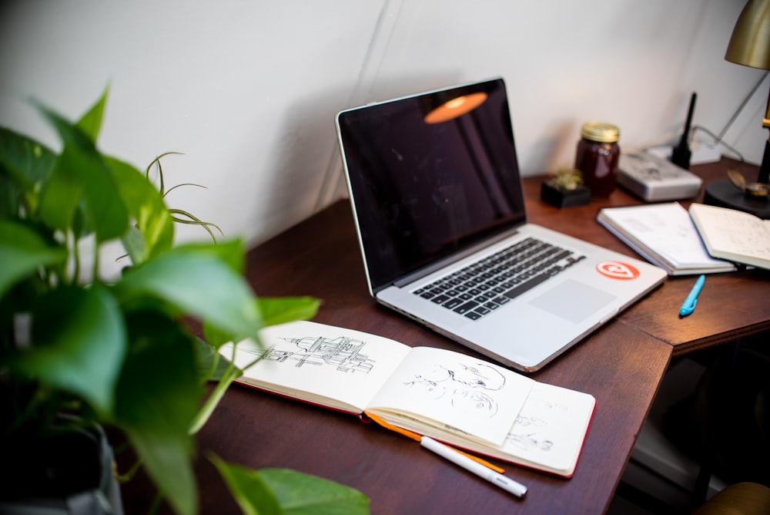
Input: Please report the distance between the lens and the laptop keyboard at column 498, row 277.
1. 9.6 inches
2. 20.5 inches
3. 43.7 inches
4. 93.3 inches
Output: 3. 43.7 inches
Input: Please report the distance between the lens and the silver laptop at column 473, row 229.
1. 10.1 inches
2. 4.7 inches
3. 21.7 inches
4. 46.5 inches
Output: 4. 46.5 inches
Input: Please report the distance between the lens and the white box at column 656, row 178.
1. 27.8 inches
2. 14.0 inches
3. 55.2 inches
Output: 3. 55.2 inches
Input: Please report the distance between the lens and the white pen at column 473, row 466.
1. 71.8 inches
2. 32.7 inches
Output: 2. 32.7 inches
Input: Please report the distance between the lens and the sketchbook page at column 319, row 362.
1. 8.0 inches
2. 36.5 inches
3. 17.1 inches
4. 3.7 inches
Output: 2. 36.5 inches
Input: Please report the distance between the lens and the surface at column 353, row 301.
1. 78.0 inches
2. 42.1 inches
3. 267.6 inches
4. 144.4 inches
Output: 2. 42.1 inches
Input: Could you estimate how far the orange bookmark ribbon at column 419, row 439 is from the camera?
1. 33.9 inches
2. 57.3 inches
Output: 1. 33.9 inches
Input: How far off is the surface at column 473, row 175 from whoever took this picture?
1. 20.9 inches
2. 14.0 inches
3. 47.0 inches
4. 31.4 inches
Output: 3. 47.0 inches
